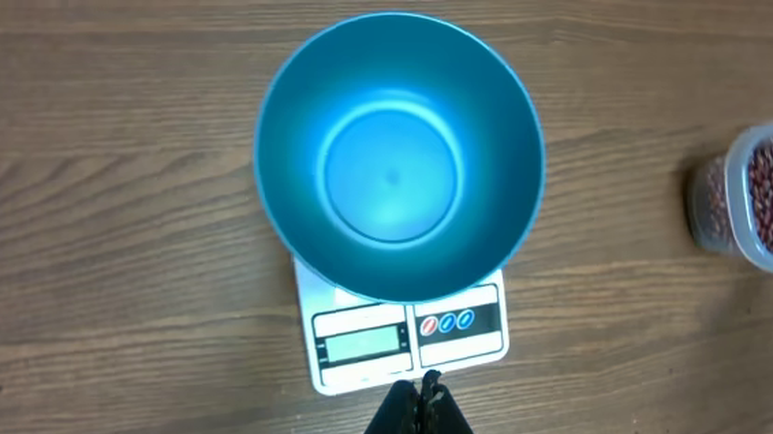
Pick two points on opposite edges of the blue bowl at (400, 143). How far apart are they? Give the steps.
True span ≈ 16.7 cm
Opposite edges: (254, 157), (544, 157)
Apparent span = 544 − 254 = 290 px
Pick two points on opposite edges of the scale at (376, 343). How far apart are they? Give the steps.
True span ≈ 15.2 cm
Opposite edges: (304, 328), (504, 302)
Apparent span = √((504 − 304)² + (328 − 302)²) = 202 px
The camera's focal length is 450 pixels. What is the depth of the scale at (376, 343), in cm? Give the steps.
Distance = focal length × true span / apparent span = 450 × 15.2 / 202 = 33.9 cm
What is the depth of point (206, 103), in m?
0.327
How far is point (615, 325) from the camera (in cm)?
38.9
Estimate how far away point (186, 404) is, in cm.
31.3
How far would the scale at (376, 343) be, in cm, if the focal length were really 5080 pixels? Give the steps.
Distance = focal length × true span / apparent span = 5080 × 15.2 / 202 = 382.3 cm
